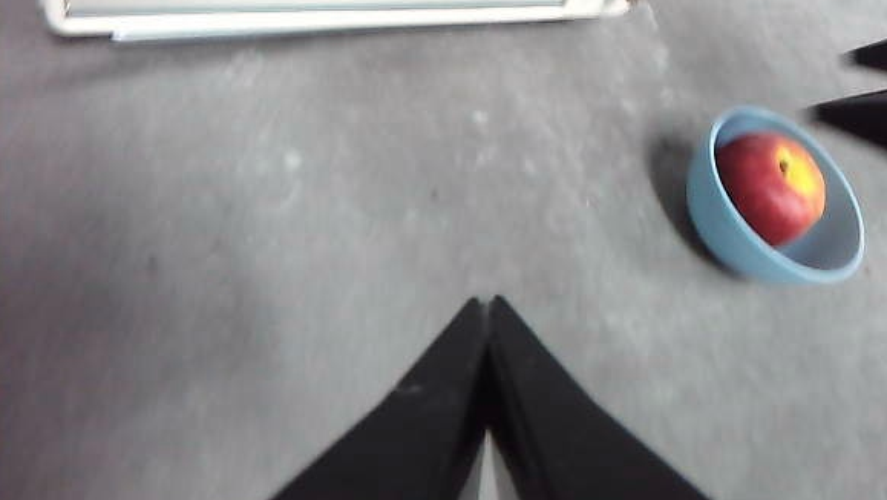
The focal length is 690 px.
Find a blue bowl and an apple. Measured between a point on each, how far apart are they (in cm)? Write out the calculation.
Blue bowl: at (824, 255), depth ≈ 45.3 cm
Apple: at (771, 177), depth ≈ 43.4 cm
Difference across the image ≈ 6.6 cm
Depth difference = 45.3 − 43.4 = 1.9 cm
Distance = √(difference across the image² + depth difference²) = √(6.6² + 1.9²) = 6.9 cm
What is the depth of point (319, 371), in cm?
32.1
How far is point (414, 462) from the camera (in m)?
0.074
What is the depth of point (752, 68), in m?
0.615
